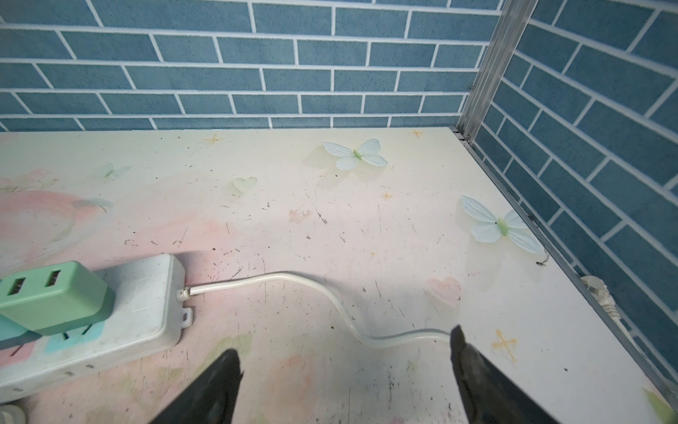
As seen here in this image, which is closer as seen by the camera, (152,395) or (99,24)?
(152,395)

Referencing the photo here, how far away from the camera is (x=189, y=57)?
1.292 ft

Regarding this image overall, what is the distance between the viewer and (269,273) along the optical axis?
0.26 metres

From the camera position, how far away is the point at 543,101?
37.9cm

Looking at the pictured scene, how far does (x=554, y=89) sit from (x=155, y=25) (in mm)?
610

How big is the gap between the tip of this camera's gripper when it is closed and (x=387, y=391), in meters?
0.14

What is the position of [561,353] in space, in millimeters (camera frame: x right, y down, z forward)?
(206, 116, 226)

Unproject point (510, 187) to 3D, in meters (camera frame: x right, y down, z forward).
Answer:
(0.316, -0.063, 0.454)

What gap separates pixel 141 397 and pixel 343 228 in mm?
234

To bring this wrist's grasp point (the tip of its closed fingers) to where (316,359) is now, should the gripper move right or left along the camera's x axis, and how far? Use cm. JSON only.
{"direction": "left", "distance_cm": 2.4}

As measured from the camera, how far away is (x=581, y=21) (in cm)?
32.0

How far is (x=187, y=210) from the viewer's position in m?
0.31

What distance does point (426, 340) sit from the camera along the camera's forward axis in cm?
22.5

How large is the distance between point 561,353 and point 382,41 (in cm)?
47.4

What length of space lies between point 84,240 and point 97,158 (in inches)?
6.65

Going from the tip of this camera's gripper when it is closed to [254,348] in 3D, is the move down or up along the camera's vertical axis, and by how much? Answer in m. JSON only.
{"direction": "down", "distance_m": 0.055}

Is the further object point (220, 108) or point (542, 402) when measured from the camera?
point (220, 108)

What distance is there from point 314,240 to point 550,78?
0.43m

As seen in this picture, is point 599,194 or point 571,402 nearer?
point 571,402

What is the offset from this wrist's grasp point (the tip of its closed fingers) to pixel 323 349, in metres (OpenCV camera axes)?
(-0.018, 0.057, 0.121)

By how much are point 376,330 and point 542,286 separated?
202 mm

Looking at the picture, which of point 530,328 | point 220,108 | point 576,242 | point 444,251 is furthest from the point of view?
point 220,108

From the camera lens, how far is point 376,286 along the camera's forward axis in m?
0.26

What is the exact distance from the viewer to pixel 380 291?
0.26 meters

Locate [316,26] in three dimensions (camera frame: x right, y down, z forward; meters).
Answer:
(-0.047, -0.298, 0.388)

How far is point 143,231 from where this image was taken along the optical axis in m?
0.29

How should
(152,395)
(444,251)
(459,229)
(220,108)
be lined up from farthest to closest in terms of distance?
(220,108), (459,229), (444,251), (152,395)
